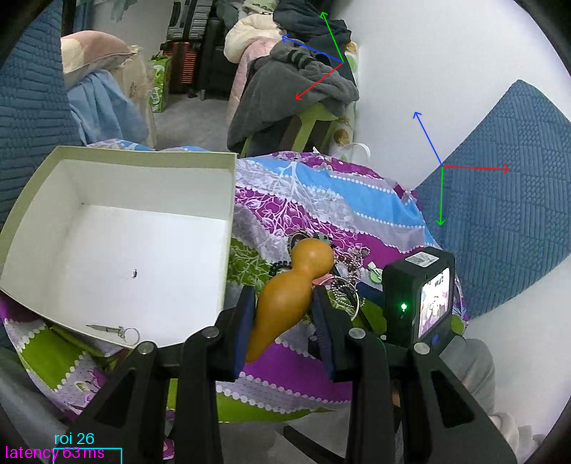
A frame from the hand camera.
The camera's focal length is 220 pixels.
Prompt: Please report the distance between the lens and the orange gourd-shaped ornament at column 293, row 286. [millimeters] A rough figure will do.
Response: 117 mm

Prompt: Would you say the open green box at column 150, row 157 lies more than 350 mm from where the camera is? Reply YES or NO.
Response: NO

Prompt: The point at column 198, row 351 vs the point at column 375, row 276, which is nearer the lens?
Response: The point at column 198, row 351

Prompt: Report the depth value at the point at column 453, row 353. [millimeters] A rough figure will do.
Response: 123 mm

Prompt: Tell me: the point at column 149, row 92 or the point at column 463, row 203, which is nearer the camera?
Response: The point at column 463, row 203

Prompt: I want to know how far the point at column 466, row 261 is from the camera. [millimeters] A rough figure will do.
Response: 332 mm

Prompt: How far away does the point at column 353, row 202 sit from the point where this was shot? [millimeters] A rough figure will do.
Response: 383 mm

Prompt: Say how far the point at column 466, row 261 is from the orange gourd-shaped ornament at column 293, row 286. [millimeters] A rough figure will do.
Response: 434 mm

